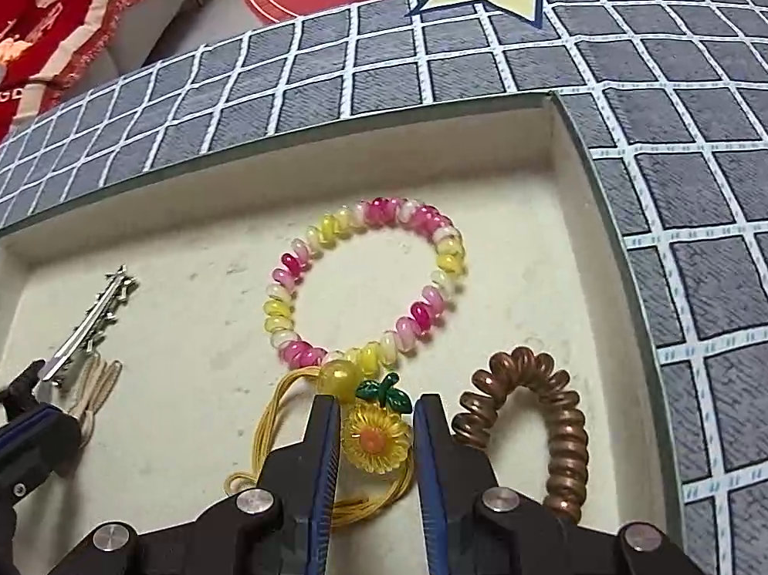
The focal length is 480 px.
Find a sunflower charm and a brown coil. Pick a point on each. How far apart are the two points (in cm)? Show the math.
Sunflower charm: pixel (375, 438), depth: about 12.6 cm
Brown coil: pixel (521, 369), depth: about 12.5 cm
Offset across the image: about 4.4 cm
Depth offset = 12.6 - 12.5 = 0.1 cm
Distance = sqrt(offset across the image^2 + depth offset^2) = sqrt(4.4^2 + 0.1^2) = 4.4 cm
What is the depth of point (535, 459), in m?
0.121
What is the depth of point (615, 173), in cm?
16.2
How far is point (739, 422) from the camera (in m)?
0.108
